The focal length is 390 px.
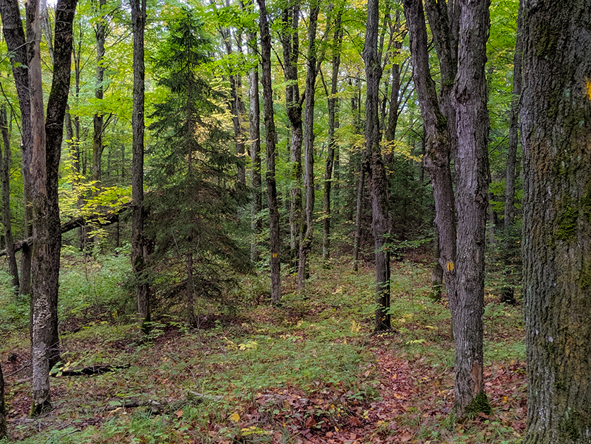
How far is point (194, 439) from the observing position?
4857 mm

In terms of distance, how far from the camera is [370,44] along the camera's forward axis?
29.2 ft

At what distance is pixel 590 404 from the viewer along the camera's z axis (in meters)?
2.32

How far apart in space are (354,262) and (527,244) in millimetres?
15791

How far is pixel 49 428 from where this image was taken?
229 inches

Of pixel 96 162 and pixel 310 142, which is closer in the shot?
pixel 310 142

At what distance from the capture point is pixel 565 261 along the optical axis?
2.39 meters

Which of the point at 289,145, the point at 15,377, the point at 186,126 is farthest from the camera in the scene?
the point at 289,145

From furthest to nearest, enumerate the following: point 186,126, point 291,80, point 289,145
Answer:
point 289,145, point 291,80, point 186,126

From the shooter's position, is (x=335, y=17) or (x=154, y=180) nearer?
(x=154, y=180)

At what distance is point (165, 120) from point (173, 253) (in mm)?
3604

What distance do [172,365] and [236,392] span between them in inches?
109

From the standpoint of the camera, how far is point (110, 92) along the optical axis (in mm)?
19105

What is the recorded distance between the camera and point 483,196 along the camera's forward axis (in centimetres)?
475

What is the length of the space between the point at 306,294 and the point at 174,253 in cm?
514

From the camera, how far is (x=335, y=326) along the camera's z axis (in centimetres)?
1063

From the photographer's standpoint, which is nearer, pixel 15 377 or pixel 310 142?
pixel 15 377

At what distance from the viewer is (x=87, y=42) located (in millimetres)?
18843

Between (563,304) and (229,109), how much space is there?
18873mm

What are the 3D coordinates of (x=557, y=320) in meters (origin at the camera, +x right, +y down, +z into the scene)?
(1.77, 0.67, 2.43)

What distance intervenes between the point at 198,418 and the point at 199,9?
35.5 feet

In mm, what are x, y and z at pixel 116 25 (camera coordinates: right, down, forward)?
(-8006, -8914, 18514)

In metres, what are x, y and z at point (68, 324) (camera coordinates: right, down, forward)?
(-6.72, 3.06, 12.40)
